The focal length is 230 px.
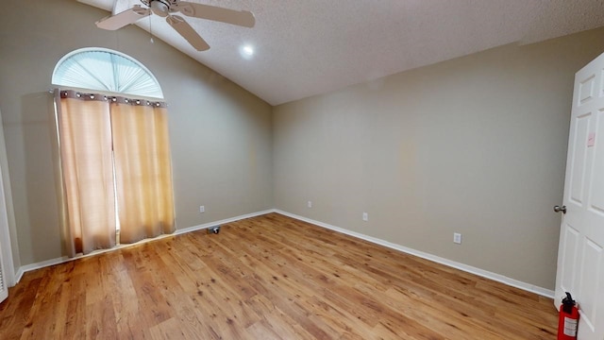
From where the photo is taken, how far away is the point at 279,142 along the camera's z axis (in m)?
4.84

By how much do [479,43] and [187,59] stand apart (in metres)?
3.95

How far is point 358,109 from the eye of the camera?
3424 millimetres

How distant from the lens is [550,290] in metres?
2.05

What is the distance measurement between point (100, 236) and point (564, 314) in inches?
183

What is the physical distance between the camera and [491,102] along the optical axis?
91.0 inches

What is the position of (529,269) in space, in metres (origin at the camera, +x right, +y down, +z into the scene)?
(2.14, 0.94, 2.15)

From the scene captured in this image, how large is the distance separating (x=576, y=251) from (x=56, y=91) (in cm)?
512

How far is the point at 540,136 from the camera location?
207 cm

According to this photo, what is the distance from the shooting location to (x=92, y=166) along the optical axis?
2.93m

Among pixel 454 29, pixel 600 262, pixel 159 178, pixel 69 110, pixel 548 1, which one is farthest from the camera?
pixel 159 178

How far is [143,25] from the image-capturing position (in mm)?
3191

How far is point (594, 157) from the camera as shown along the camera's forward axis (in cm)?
148

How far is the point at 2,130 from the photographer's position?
7.80ft

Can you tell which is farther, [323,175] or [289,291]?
[323,175]

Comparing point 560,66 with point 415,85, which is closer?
point 560,66

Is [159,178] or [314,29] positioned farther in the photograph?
[159,178]

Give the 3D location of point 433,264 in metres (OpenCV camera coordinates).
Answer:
(1.53, 1.10, 2.66)

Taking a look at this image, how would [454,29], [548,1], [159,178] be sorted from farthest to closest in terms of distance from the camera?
[159,178], [454,29], [548,1]

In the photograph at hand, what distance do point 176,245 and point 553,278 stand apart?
4.23 m

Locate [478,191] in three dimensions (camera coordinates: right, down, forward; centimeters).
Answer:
(186, 22, 242)

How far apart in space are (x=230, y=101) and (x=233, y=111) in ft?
0.63

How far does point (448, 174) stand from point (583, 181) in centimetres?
107
